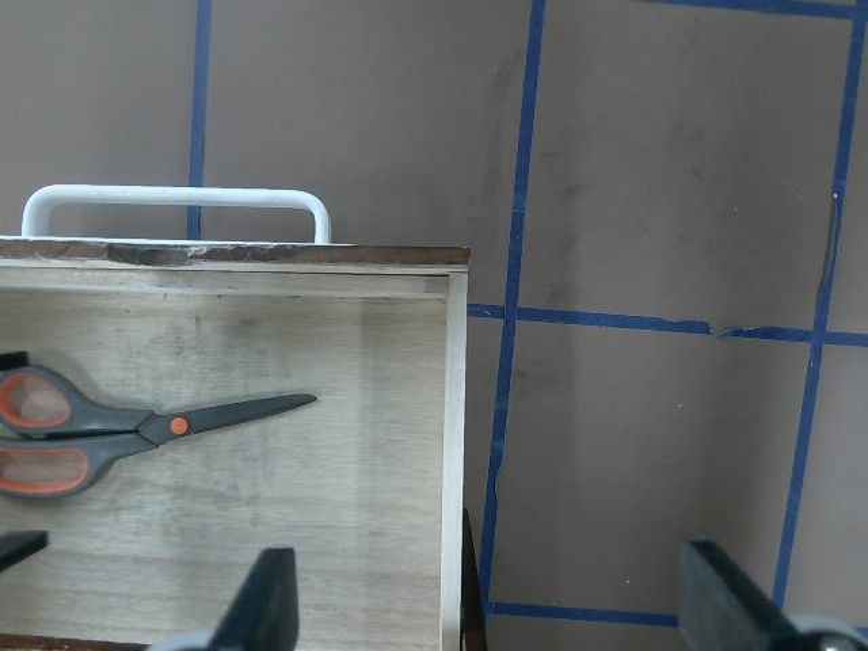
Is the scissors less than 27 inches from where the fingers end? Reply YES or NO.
YES
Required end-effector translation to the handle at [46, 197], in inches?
Move the gripper 8.8 inches to the left, 4.4 inches up and 7.5 inches forward.
